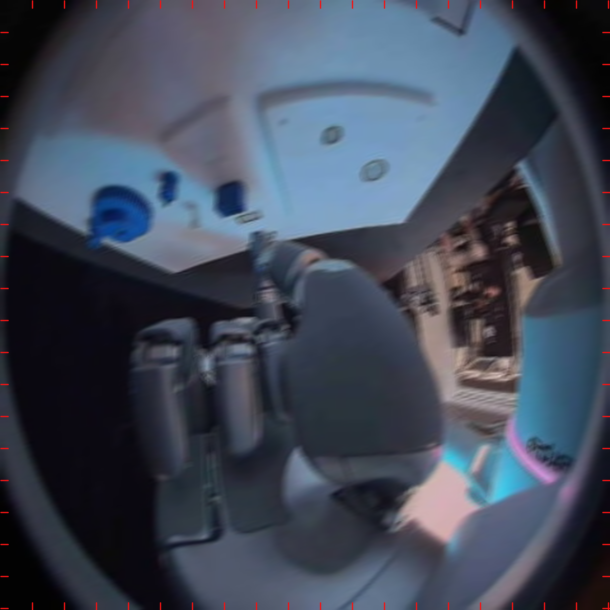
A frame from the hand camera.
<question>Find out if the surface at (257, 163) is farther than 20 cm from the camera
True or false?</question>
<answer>False.</answer>
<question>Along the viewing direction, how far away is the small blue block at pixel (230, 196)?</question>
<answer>11 cm.</answer>
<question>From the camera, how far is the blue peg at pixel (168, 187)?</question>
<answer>9 cm.</answer>
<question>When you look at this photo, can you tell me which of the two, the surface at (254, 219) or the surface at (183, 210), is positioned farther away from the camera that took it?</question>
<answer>The surface at (254, 219).</answer>
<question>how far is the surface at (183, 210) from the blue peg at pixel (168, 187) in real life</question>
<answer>4 cm.</answer>
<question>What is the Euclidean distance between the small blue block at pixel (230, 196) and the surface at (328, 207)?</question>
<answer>10 cm.</answer>
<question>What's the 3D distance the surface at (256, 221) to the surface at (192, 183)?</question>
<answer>8 cm.</answer>
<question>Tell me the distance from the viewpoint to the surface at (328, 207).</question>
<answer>17 cm.</answer>
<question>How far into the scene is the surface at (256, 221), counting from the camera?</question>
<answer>17 cm.</answer>
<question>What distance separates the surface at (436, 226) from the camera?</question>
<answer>23 cm.</answer>
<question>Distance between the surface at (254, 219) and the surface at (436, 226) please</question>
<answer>29 cm.</answer>
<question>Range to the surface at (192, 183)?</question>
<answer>11 cm.</answer>
